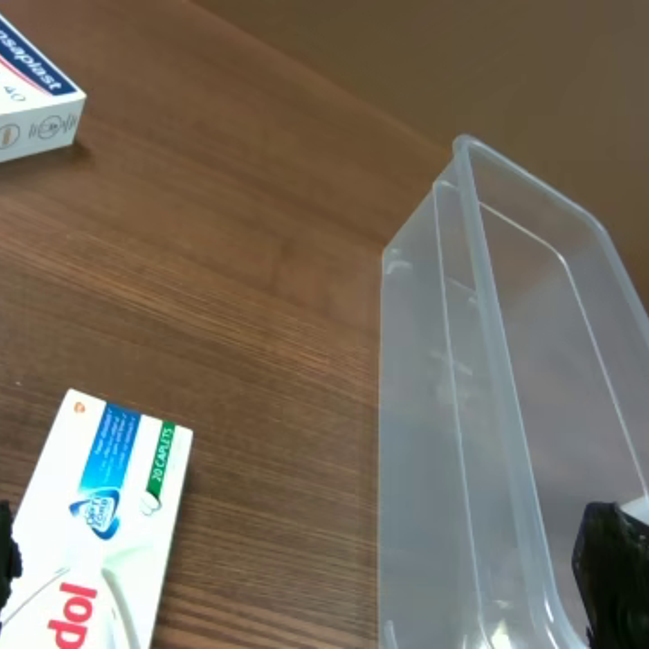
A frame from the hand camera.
Q: how much further forward from the gripper tips to the white toothpaste box at [110, 523]
Report lengths in m. No need to be exact. Number only.
A: 0.08
Q: Is the gripper currently to the right of the white toothpaste box at [110, 523], so that it must move left? (yes/no)
A: yes
